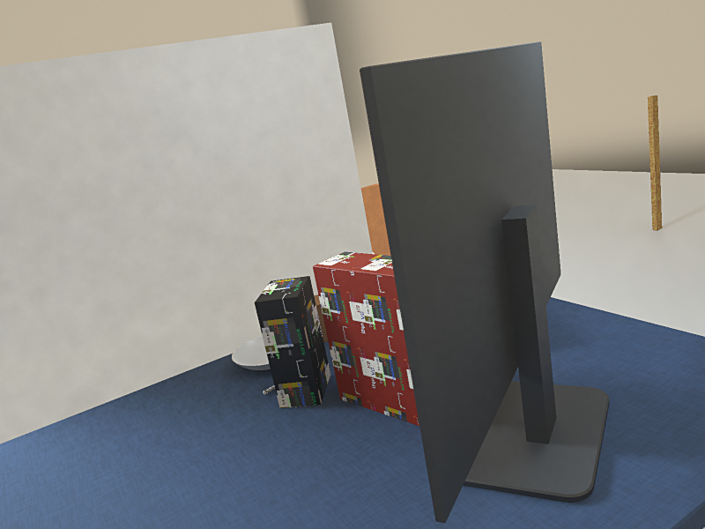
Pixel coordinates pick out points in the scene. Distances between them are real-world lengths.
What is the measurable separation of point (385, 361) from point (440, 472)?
336mm

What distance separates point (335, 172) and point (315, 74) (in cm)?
24.8

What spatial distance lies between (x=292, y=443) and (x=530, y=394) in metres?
0.32

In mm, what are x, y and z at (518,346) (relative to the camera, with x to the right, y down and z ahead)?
(185, 92, 668)

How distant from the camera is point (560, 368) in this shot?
2.845 feet

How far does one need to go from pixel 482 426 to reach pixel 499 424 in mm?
203

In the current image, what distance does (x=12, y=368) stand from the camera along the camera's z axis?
1251mm

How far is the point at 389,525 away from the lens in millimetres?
628

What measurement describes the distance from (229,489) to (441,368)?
1.303 feet

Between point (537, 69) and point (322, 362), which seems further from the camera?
point (322, 362)

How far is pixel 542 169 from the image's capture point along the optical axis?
822 mm

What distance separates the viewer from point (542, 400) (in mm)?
677

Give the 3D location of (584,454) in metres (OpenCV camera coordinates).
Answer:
(0.256, 0.210, 0.663)

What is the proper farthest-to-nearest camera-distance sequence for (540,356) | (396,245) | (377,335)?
1. (377,335)
2. (540,356)
3. (396,245)

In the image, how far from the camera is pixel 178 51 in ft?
4.33

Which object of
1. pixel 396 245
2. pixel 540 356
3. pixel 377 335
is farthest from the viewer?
pixel 377 335

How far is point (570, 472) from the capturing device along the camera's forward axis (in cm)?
64.0

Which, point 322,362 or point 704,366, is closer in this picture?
point 704,366

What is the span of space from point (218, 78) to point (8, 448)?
2.844 feet

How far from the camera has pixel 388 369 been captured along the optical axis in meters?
0.80

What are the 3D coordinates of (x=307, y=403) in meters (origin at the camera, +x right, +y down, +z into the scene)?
(-0.068, 0.207, 0.895)

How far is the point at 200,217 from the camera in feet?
4.61

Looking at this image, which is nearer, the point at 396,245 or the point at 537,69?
the point at 396,245
